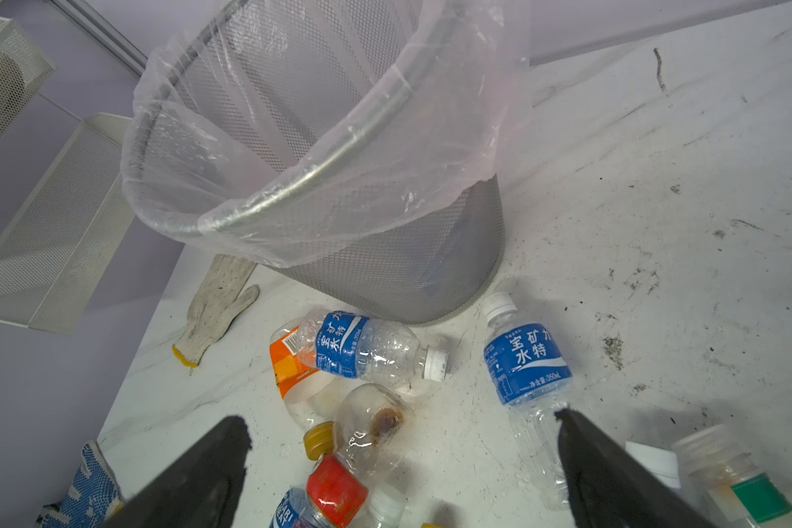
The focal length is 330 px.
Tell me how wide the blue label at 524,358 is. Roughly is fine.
about 0.06 m
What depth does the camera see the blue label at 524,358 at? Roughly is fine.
about 0.27 m
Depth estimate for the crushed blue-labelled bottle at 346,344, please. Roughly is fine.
about 0.34 m
